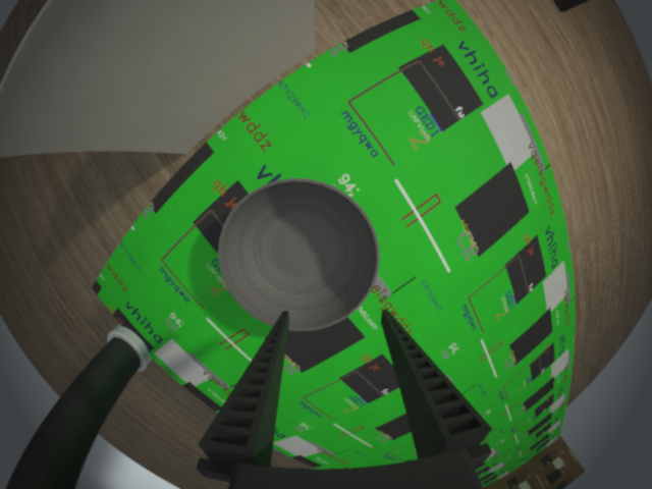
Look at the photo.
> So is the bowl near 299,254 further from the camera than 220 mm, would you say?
yes
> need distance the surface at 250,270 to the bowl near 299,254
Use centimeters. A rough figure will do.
The distance is about 6 cm.
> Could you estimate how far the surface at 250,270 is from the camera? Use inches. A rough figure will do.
That's 11 in.
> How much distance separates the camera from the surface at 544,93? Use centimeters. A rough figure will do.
92 cm.
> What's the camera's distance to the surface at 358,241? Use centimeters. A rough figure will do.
27 cm, roughly.
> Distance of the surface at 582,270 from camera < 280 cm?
yes
